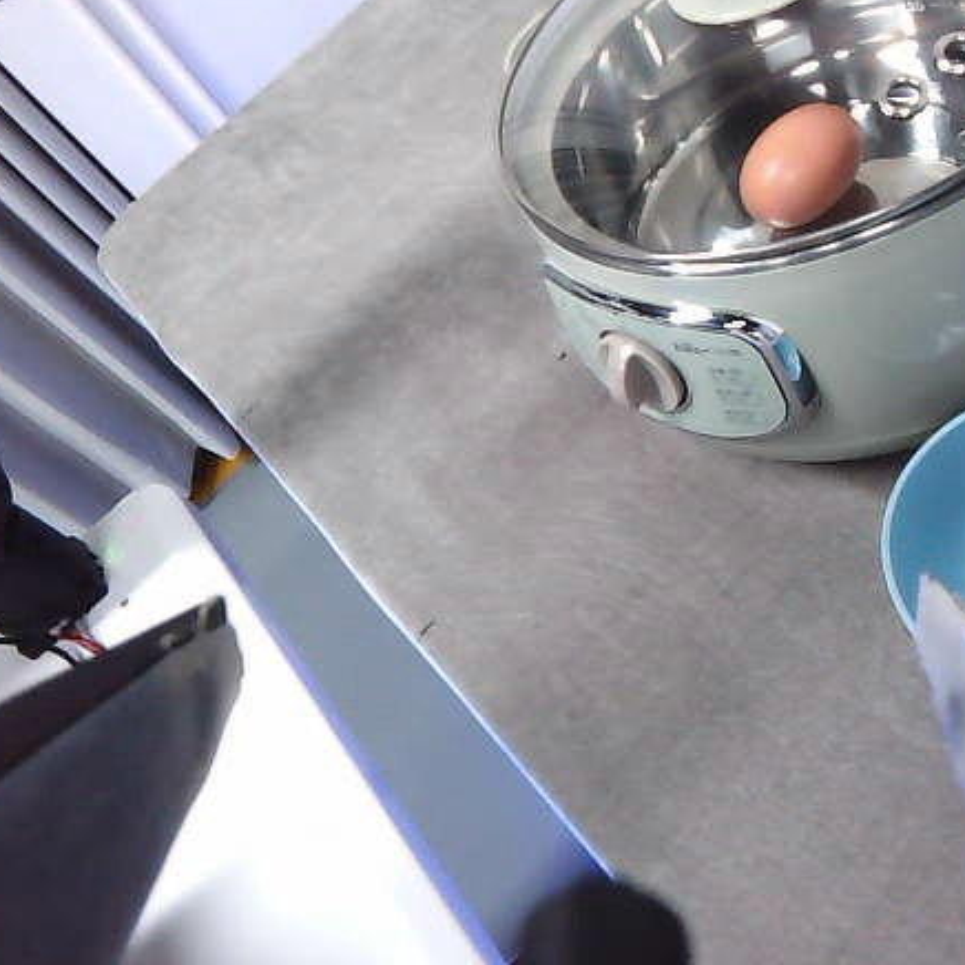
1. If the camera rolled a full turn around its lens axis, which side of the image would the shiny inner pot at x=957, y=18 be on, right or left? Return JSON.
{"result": "right"}
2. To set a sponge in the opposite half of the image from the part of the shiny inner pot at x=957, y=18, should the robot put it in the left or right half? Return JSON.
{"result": "left"}
